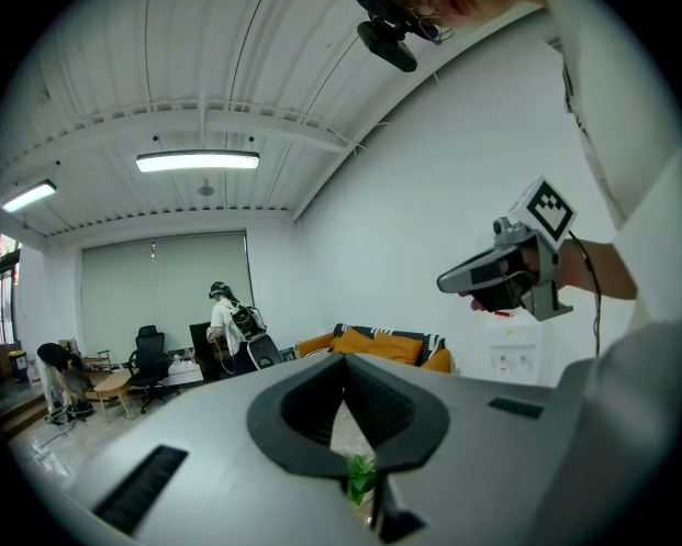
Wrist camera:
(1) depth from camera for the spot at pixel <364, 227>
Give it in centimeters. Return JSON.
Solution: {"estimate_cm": 190.6}
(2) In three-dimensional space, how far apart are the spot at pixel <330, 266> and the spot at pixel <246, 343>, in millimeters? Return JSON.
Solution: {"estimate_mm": 1602}
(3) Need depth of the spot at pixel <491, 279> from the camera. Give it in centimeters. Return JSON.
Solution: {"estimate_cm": 15.8}
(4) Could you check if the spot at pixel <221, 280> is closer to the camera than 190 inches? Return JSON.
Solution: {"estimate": true}
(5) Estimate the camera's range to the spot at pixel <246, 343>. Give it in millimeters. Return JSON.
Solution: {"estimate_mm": 1464}
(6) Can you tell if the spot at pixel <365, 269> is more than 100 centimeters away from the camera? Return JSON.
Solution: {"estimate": true}
